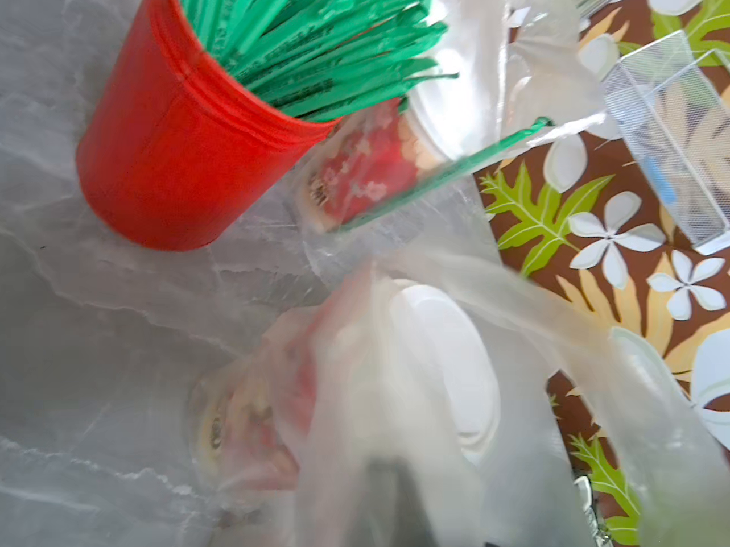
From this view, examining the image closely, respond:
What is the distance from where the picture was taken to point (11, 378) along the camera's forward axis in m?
0.206

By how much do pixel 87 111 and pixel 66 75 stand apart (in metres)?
0.026

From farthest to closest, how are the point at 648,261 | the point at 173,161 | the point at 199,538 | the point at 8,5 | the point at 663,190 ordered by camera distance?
the point at 648,261
the point at 663,190
the point at 8,5
the point at 199,538
the point at 173,161

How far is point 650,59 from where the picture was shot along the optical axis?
1.805 feet

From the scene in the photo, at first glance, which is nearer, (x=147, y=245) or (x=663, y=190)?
(x=147, y=245)

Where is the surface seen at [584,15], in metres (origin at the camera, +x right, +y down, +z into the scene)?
(0.404, -0.443, 0.669)

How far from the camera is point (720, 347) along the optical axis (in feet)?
1.753

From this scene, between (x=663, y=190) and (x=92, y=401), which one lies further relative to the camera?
(x=663, y=190)

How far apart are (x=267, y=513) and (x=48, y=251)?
20.6 centimetres

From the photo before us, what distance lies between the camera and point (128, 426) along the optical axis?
233 millimetres

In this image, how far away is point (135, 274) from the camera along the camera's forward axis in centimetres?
26.3

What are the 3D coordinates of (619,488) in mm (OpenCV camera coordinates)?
(429, 337, 625)

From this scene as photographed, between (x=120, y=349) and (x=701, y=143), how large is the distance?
76.7 centimetres

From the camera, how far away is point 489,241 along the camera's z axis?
71.3 cm

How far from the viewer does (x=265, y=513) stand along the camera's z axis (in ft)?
0.881

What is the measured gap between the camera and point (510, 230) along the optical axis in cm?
76.7

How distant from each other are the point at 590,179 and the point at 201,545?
73.0cm
